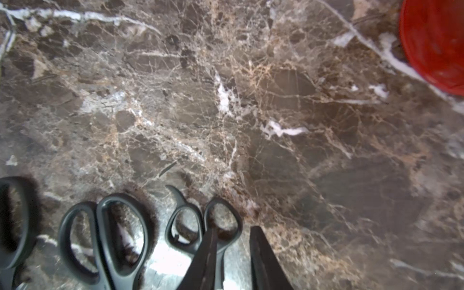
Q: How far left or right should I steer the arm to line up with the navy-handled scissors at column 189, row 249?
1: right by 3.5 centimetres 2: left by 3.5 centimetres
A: 2
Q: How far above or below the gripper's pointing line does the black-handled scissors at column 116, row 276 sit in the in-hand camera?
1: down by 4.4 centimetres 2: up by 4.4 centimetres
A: 1
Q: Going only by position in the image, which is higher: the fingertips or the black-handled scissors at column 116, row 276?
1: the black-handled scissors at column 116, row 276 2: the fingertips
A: 2
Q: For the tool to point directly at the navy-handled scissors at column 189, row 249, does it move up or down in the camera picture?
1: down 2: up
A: 1
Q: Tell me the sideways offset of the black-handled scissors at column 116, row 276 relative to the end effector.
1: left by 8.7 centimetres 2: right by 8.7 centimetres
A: 1
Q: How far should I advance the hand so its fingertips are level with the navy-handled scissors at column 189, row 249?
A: 1.2 centimetres.
